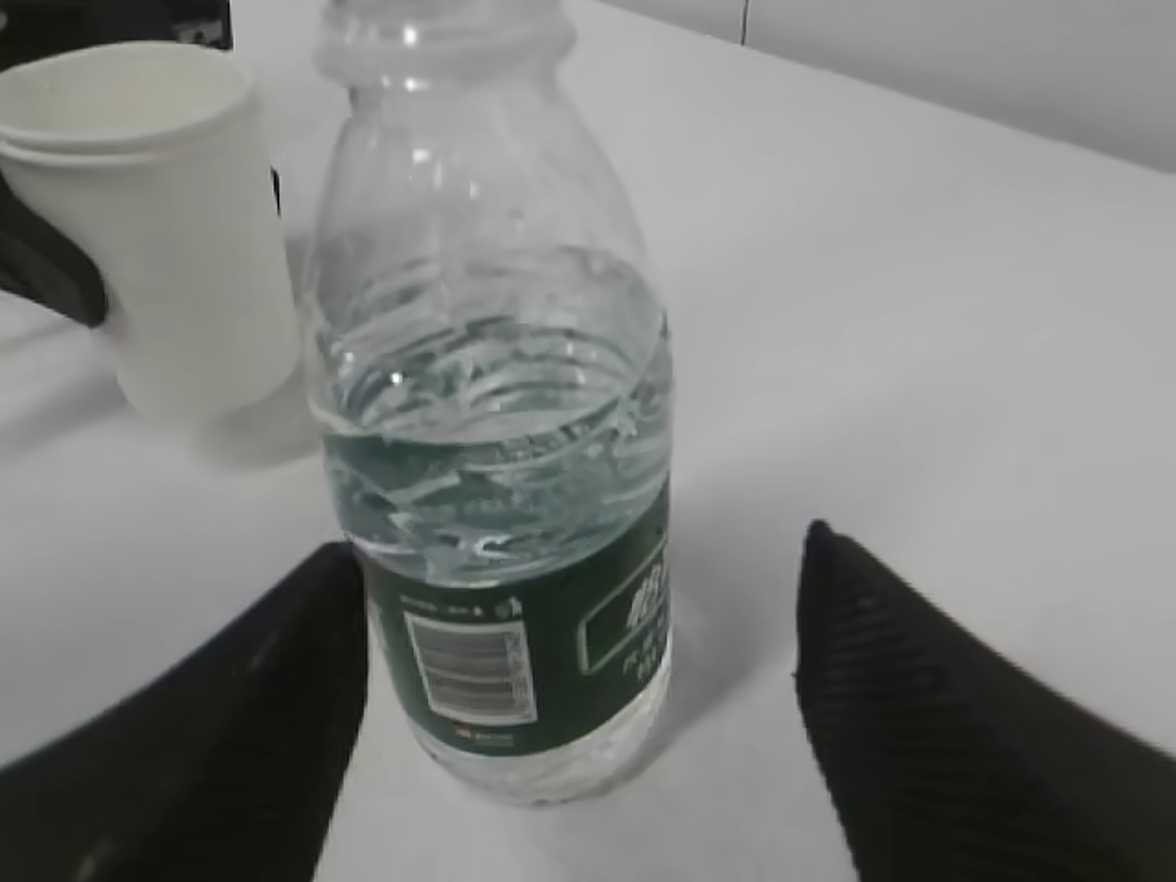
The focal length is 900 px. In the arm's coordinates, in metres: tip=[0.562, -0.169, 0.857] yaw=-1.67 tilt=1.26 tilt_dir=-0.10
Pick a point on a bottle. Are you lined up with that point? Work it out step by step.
Bottle: at (497, 478)
Going straight down, the gripper lands at: (574, 876)
Error right in the image: about -0.013 m
Error up in the image: about 0.024 m
Image right, in the arm's axes = (cos(yaw), sin(yaw)) = (cos(-1.67), sin(-1.67)) = (-0.099, -0.995)
Image up, in the arm's axes = (-sin(yaw), cos(yaw)) = (0.995, -0.099)
Move = error right * image right + error up * image up = -0.013 * (-0.099, -0.995) + 0.024 * (0.995, -0.099) = (0.025, 0.011) m
Goal = tip + move = (0.562, -0.169) + (0.025, 0.011) = (0.587, -0.158) m
Length of the move = sqrt(0.025^2 + 0.011^2) = 0.027 m
Lined up (within 0.02 m)? 0.027 >= 0.02, so no
